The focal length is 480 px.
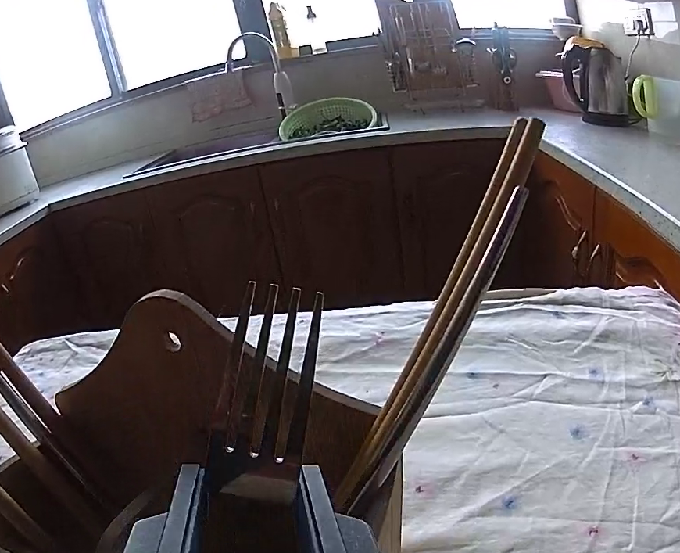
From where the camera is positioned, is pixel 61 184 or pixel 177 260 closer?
pixel 177 260

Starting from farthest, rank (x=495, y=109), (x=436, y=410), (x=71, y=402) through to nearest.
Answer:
(x=495, y=109) > (x=436, y=410) > (x=71, y=402)

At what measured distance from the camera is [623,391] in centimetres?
32.8

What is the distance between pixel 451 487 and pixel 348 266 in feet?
3.658

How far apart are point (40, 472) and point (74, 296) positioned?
1.506 meters

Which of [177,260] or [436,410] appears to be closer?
[436,410]

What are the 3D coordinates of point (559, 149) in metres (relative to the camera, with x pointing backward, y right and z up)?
(-0.912, 0.464, 0.276)

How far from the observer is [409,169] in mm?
1243

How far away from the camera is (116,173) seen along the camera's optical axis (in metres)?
1.574

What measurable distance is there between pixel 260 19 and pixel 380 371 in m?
1.804

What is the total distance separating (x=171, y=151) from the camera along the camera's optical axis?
1.730 m

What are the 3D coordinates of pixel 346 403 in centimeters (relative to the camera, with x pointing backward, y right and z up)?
(-14.0, 0.2, -3.7)

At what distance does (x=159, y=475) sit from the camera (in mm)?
160

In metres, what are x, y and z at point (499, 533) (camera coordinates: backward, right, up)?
(-0.239, 0.099, -0.141)

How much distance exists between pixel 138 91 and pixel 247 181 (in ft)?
3.331

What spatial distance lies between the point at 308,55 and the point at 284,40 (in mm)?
105

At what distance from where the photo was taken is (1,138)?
1346 mm

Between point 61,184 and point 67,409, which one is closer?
point 67,409

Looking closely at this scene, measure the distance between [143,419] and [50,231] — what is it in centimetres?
147.9

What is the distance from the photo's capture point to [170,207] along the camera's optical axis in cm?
133.3

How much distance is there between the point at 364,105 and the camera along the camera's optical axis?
4.805 feet

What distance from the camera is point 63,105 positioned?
193.3cm

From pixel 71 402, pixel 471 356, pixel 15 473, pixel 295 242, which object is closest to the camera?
pixel 15 473
